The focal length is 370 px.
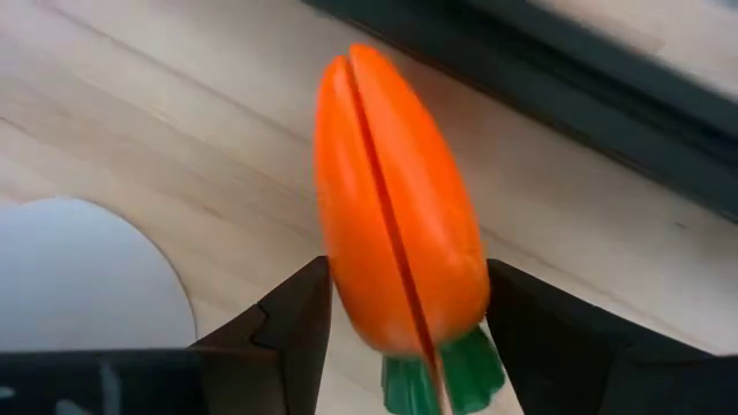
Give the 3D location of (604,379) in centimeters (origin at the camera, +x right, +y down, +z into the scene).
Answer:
(3.9, 2.7, 6.1)

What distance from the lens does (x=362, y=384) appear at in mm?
133

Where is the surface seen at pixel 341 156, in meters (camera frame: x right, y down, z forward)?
(-0.005, -0.012, 0.080)

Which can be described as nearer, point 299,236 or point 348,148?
point 348,148

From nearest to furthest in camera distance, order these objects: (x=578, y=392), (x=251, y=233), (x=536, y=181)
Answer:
(x=578, y=392), (x=536, y=181), (x=251, y=233)

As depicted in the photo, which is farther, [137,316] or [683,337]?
[137,316]

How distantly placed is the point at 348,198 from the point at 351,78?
2.6 centimetres

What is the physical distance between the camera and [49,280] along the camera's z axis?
0.141m

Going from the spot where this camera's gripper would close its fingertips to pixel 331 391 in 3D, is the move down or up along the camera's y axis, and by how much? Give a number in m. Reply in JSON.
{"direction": "down", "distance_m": 0.047}

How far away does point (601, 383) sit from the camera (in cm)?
6.1

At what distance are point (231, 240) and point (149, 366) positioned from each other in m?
0.097

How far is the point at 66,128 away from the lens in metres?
0.130

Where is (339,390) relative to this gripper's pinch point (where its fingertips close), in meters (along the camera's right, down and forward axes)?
(-0.020, 0.046, 0.026)

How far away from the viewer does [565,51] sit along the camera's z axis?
0.084 metres

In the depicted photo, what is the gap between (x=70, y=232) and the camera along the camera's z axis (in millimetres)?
136

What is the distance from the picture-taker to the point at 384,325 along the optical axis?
3.32 inches

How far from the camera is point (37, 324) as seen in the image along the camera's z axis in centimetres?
14.5

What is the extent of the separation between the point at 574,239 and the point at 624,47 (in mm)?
51

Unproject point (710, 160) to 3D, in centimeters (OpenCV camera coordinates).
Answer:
(8.1, -1.2, 8.7)

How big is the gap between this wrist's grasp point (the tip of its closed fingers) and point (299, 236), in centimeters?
3.7

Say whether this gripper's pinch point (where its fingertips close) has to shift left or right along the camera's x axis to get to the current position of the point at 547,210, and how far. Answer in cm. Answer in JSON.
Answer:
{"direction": "right", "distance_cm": 4.2}

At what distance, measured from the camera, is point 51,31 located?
0.122 metres

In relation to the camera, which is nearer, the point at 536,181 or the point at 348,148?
the point at 348,148

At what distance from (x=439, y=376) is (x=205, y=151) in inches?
3.84

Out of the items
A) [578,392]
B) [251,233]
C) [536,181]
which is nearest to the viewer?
[578,392]

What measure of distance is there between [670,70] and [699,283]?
6.2cm

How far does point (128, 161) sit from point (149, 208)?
1.7 cm
